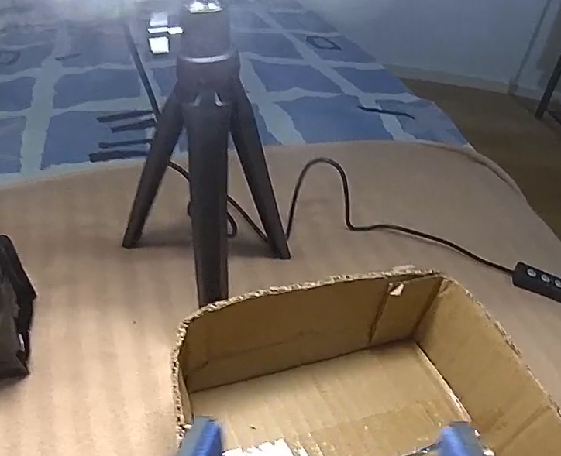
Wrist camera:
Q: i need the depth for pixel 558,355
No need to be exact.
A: Maybe 12 in.
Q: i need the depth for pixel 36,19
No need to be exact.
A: Maybe 31 in.
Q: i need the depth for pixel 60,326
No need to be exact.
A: Maybe 11 in.
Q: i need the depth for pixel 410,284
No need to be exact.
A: Maybe 11 in.
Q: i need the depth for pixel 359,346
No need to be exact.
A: Maybe 11 in.
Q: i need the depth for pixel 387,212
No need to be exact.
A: Maybe 17 in.
